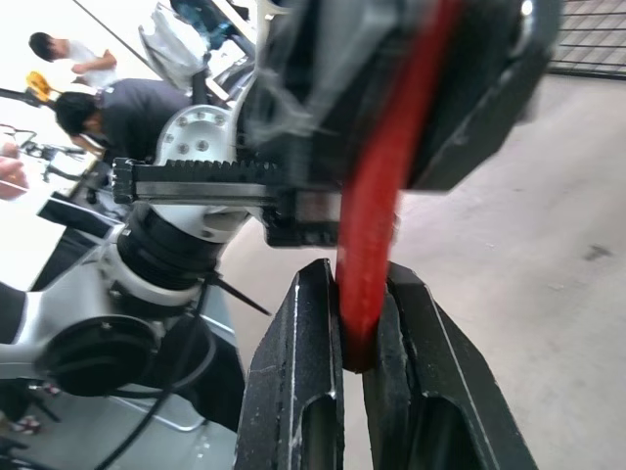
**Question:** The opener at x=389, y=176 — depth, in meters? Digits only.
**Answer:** 0.060

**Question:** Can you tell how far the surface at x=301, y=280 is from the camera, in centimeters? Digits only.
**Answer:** 7.6

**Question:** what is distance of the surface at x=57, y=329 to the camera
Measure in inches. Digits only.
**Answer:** 8.6

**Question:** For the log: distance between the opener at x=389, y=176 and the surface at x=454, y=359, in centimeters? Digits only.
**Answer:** 3.1

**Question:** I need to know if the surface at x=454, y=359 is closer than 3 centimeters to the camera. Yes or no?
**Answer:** no

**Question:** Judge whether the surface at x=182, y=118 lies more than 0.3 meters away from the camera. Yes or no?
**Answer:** no

